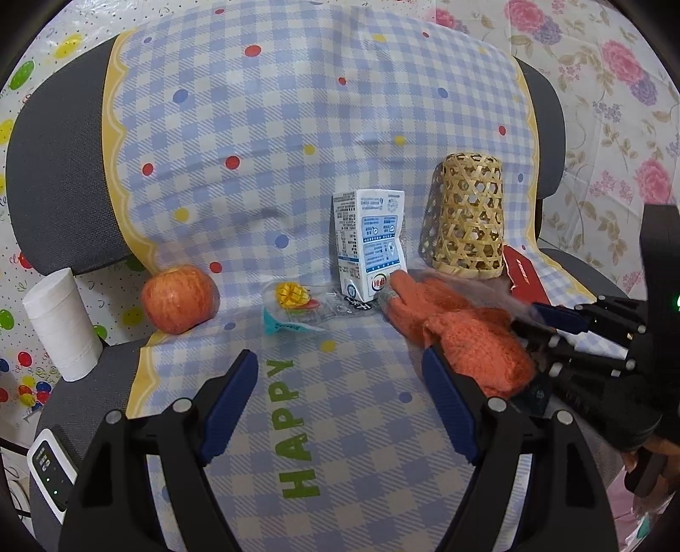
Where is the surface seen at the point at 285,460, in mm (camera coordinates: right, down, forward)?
(-35, 111, 138)

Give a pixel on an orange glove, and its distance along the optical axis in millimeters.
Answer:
(467, 335), 157 millimeters

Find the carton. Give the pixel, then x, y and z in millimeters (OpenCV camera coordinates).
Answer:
[369, 242], at (29, -42, 246)

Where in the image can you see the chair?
[55,170]

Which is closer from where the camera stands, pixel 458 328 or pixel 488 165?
pixel 458 328

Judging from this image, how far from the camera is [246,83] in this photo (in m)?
0.171

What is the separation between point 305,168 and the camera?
9.05 inches

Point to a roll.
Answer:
(59,322)

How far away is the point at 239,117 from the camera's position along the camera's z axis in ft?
0.602

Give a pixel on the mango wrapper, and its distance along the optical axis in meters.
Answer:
[293,308], 0.256 meters

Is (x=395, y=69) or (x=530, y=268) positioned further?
(x=530, y=268)

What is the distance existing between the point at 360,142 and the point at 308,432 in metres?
0.269

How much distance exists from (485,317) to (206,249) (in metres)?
0.270

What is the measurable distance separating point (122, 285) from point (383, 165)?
450mm

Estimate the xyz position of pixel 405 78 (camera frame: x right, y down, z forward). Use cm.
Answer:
(7.5, -23.7, 22.1)

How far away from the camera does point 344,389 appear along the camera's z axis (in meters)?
0.177

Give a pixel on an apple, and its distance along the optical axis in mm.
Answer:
(178, 299), 216 mm

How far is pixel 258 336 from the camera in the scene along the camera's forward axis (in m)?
0.226

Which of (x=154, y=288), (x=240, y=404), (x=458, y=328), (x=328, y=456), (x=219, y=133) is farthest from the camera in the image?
(x=154, y=288)

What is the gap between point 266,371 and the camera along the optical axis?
19.5 cm

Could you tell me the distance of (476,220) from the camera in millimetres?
244

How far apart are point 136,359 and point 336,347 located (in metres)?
0.209

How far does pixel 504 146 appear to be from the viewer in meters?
0.287
